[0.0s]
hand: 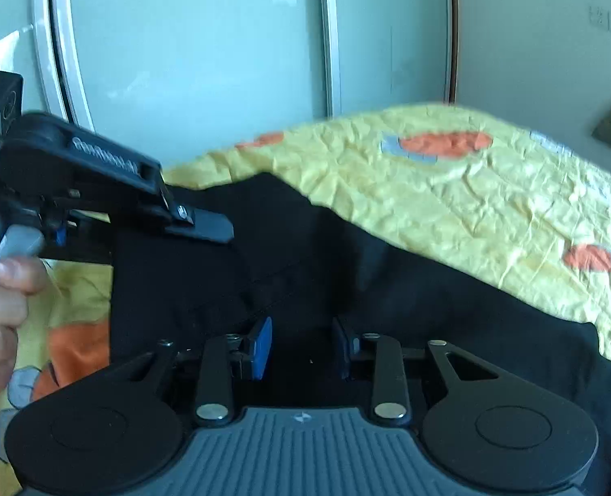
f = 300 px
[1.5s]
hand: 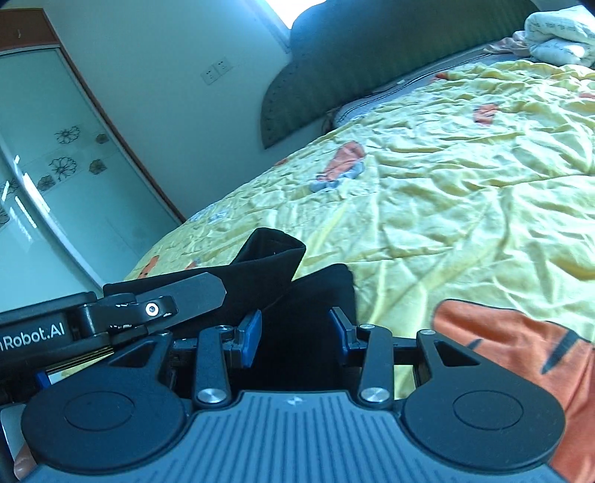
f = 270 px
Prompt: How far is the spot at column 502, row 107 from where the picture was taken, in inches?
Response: Approx. 10.7 inches.

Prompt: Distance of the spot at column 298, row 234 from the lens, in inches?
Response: Approx. 12.9 inches.

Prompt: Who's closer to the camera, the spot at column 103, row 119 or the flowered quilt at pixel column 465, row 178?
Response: The flowered quilt at pixel column 465, row 178.

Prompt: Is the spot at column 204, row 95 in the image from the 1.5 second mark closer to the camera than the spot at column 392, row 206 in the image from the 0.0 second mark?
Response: No.

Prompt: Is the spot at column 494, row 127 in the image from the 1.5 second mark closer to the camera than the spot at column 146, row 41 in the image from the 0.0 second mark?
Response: Yes.

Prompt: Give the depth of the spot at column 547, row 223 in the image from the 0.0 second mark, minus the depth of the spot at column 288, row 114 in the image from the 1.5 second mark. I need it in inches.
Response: -41.5 inches.

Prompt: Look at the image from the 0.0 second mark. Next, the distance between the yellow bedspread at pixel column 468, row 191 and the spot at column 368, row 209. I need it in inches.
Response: Approx. 4.6 inches.

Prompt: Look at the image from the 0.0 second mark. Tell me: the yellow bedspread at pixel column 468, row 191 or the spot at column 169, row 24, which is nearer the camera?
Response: The yellow bedspread at pixel column 468, row 191.

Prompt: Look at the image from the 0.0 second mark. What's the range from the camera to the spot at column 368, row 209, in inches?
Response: Approx. 10.0 inches.

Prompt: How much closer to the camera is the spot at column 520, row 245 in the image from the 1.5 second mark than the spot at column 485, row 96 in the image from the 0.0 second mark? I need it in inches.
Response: 37.5 inches.

